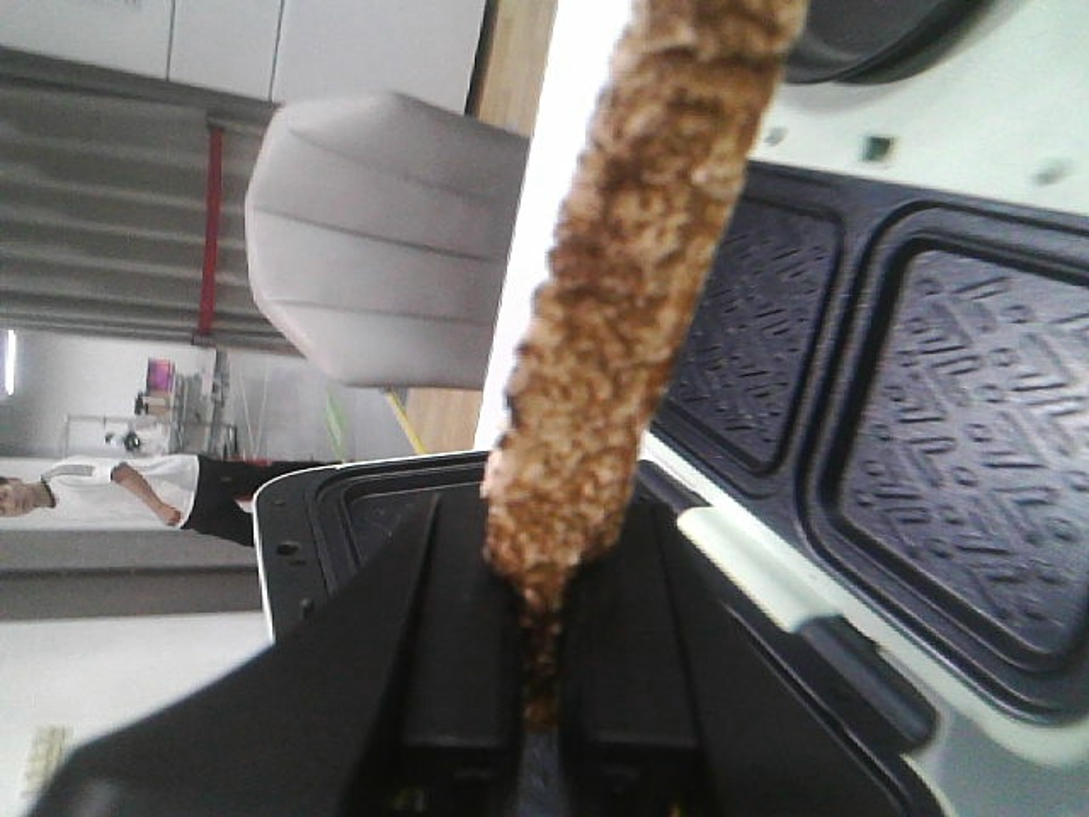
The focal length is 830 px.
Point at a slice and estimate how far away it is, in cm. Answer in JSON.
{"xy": [638, 290], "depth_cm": 8.2}
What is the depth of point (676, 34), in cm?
7.4
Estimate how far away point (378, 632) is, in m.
0.080
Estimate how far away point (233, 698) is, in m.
0.070
